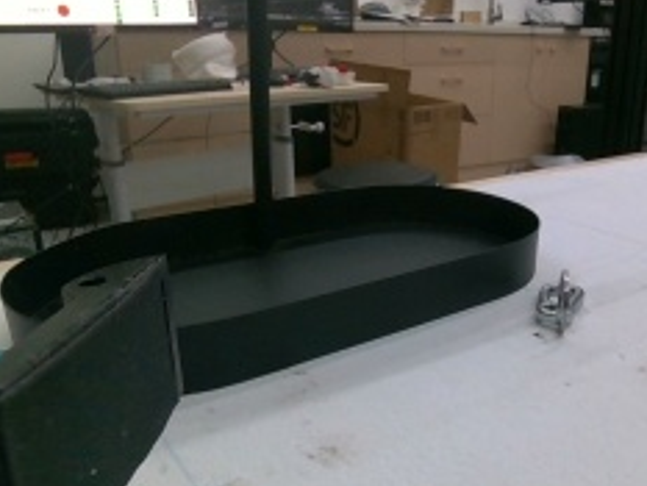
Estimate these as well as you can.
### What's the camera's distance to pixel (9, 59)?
About 2.872 m from the camera.

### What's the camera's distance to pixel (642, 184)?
About 0.564 m from the camera.

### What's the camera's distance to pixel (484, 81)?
About 3.020 m from the camera.

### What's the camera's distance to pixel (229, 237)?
About 0.396 m from the camera.

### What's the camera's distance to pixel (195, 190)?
About 1.960 m from the camera.

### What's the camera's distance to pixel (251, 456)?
About 0.208 m from the camera.

